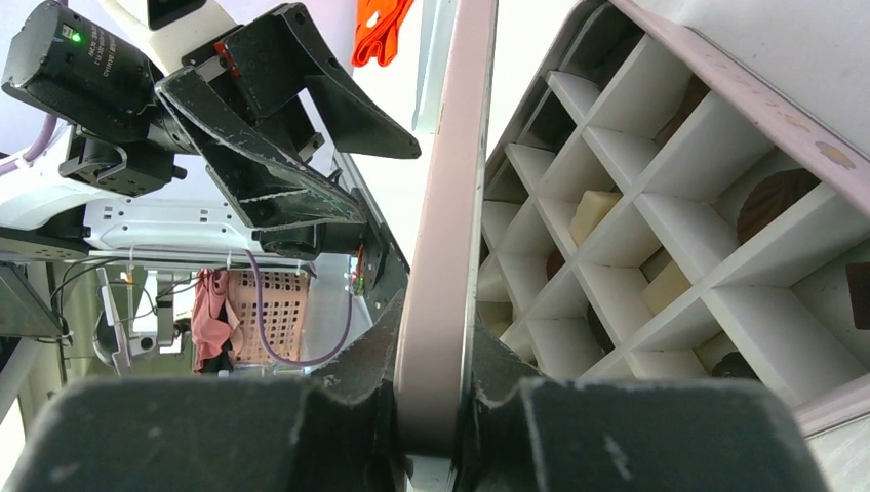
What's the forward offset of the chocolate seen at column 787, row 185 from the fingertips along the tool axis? It's 31 millimeters.
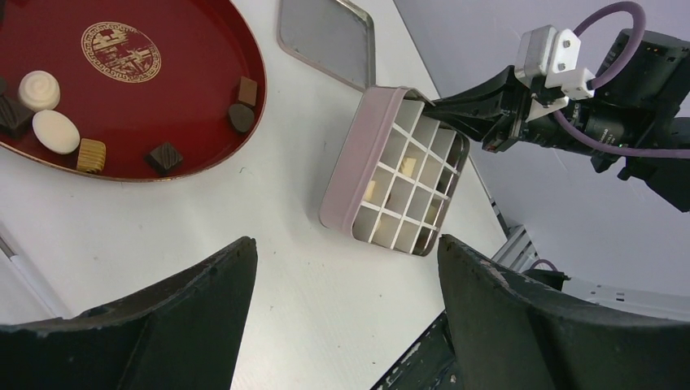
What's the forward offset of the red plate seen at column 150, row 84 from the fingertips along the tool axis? It's 248 millimeters.
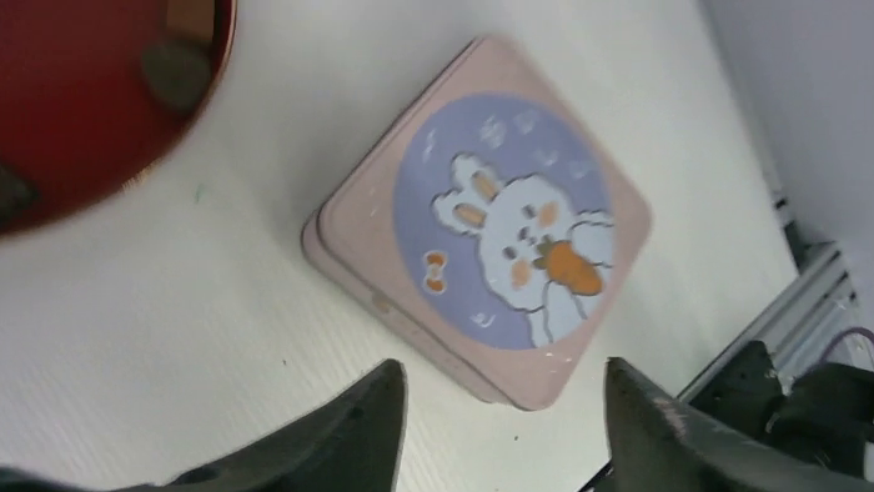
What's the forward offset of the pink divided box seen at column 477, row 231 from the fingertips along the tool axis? It's 157 millimeters.
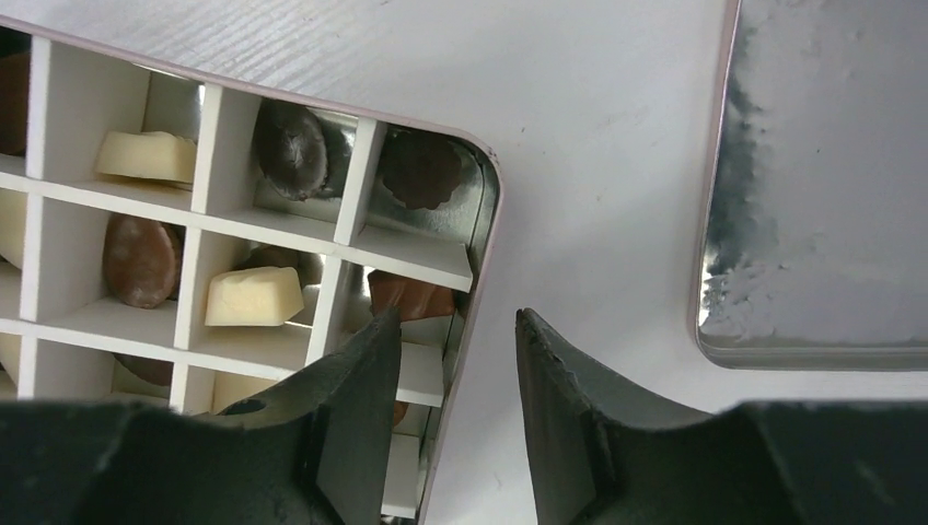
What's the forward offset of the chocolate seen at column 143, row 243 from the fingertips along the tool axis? It's 33 millimeters.
